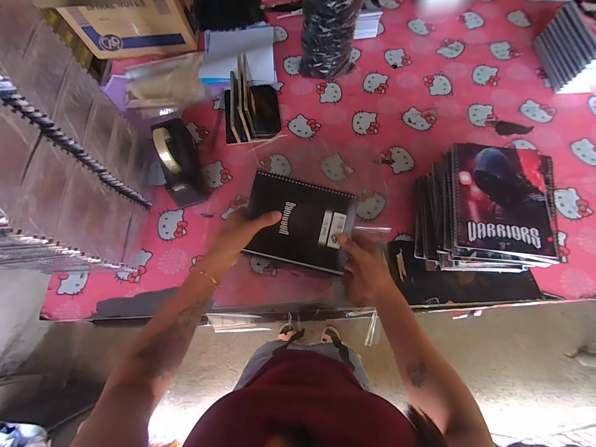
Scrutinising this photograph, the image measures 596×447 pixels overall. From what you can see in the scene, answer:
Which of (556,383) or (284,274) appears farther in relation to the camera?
(556,383)

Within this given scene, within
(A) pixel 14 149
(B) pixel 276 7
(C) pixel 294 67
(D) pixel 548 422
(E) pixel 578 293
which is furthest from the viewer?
(D) pixel 548 422

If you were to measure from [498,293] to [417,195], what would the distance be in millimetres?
274

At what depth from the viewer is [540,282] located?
0.55 meters

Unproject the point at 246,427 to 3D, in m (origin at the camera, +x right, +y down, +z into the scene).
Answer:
(-0.047, 0.183, 0.227)

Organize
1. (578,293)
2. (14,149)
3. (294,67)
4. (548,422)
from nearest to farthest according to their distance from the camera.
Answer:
(14,149) < (578,293) < (294,67) < (548,422)

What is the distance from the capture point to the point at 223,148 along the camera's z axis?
2.346 ft

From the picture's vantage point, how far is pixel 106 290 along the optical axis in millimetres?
587

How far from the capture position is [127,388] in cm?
33.1

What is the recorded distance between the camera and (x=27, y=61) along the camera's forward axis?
368 millimetres

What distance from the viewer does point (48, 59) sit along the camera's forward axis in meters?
0.40

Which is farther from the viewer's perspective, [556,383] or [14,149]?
[556,383]

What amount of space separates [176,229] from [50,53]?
1.242 feet

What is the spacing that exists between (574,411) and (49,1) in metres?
2.71

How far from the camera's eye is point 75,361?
4.168 feet

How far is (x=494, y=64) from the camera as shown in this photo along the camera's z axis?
778 millimetres

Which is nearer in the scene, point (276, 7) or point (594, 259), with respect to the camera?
point (594, 259)

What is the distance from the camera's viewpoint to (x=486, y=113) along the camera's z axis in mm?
709

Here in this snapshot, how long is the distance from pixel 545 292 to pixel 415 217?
1.014 ft

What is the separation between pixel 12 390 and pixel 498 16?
2453 mm

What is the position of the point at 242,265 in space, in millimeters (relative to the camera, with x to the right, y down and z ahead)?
(-130, 97, 584)

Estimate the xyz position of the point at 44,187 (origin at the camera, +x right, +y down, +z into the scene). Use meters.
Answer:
(-0.386, -0.055, 0.384)

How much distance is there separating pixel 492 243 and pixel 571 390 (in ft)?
5.33
